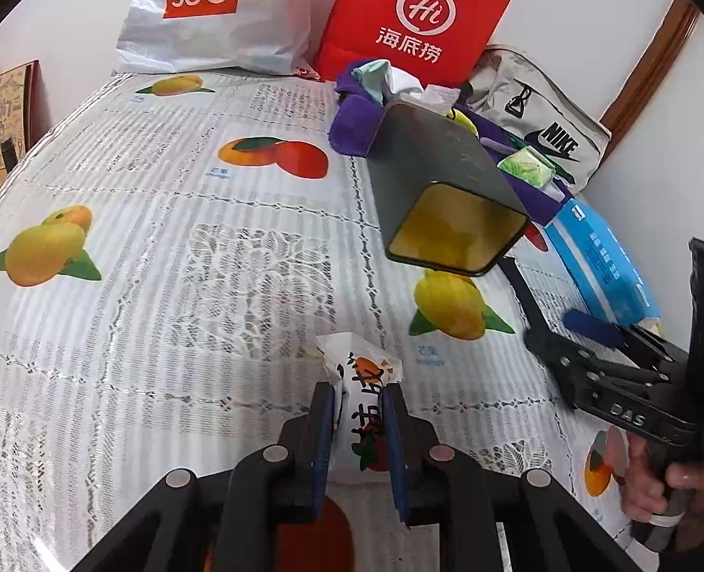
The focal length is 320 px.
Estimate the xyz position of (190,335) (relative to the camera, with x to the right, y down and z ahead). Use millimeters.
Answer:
(-68, 20, 121)

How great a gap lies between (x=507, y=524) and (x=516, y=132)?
55.8cm

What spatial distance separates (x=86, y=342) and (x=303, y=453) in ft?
0.349

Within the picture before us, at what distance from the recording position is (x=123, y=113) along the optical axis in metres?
0.202

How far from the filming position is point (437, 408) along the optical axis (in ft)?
0.458

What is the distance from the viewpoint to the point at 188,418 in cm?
10.1

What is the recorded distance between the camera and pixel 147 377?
0.340 feet

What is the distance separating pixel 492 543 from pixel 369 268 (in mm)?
153

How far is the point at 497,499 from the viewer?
5.8cm

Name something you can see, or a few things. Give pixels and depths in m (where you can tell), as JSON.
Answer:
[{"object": "fruit-print tablecloth", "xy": [153, 273], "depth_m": 0.132}, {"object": "Miniso bag", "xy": [205, 8]}, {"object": "small white snack packet", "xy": [361, 366], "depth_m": 0.118}, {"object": "dark tin", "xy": [440, 194], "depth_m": 0.155}, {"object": "strap", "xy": [523, 293], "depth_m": 0.224}]

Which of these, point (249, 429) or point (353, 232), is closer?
point (249, 429)

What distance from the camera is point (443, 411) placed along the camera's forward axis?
5.49 inches

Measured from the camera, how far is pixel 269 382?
0.399ft

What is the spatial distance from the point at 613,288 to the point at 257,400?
1.042ft

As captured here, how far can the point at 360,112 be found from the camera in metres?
0.232

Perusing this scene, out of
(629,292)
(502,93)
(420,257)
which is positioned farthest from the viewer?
(502,93)

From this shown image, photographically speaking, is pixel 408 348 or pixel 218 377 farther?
pixel 408 348

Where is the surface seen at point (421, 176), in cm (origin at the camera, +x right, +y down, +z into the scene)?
(3.5, -5.7, 15.6)
